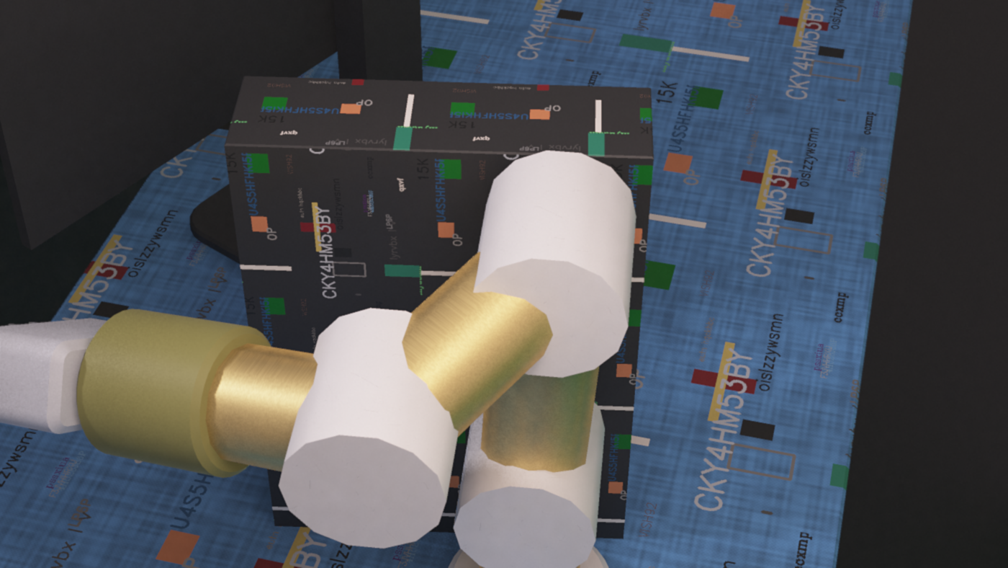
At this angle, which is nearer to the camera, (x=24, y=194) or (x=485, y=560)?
(x=485, y=560)

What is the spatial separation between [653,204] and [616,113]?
0.394 metres

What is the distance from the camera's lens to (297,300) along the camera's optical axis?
851 millimetres

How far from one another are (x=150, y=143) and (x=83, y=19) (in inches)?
4.14

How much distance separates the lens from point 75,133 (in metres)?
0.926

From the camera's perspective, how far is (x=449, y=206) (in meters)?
0.806

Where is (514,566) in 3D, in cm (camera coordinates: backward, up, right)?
(-83.1, -14.1, 0.5)

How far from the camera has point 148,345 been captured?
0.734 metres

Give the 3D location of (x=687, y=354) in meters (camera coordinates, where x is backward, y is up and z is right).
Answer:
(-1.081, -0.046, 0.119)

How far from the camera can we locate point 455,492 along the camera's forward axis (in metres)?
0.944

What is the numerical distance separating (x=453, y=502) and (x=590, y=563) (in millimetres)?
91

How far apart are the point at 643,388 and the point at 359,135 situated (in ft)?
1.104

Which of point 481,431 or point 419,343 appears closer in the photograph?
point 419,343

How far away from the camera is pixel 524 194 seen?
73.4 cm

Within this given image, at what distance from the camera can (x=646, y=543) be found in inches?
37.89

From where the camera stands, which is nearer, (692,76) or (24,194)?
(24,194)

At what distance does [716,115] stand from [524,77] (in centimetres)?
15.6

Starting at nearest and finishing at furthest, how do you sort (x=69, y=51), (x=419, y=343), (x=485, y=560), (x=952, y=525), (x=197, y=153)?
(x=419, y=343) → (x=485, y=560) → (x=69, y=51) → (x=197, y=153) → (x=952, y=525)

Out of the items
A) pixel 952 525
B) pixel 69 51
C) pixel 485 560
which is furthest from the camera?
pixel 952 525

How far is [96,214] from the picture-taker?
1.634 m

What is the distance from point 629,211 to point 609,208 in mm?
21

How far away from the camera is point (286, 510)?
0.960 m

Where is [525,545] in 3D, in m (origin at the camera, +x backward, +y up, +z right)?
(-0.819, -0.128, 0.011)
